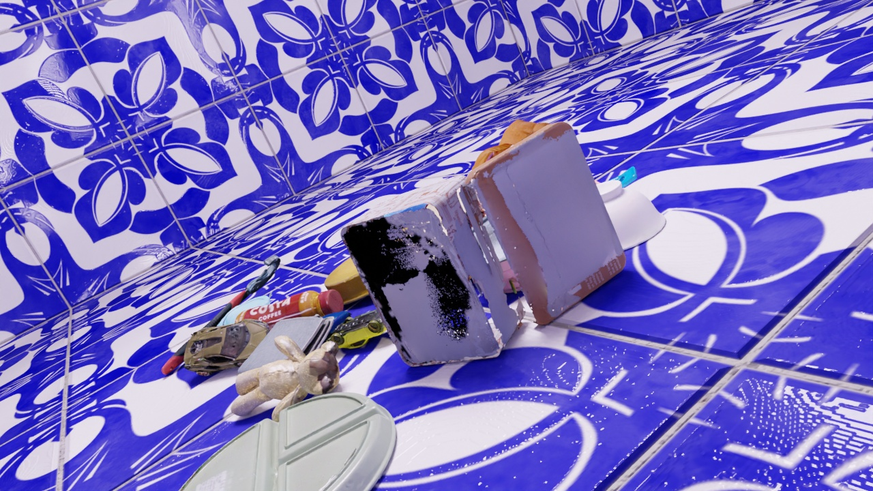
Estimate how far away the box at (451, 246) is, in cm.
64.3
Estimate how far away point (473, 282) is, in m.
0.79
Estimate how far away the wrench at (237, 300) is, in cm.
109.0
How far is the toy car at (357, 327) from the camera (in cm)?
79.5
